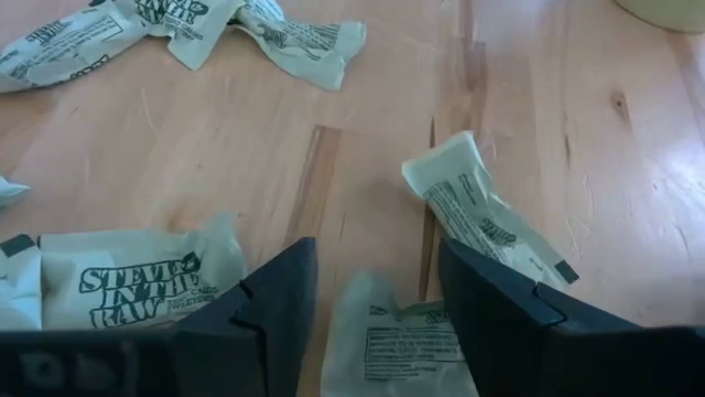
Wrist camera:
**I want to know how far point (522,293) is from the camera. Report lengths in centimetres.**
Approximately 7.3 centimetres.

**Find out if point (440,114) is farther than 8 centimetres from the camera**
Yes.

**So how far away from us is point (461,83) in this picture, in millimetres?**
Approximately 149 millimetres.

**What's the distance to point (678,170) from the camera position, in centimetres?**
Approximately 14.4 centimetres.

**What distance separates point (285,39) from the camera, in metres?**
Approximately 0.138 metres.

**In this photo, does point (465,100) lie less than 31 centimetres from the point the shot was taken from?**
Yes.

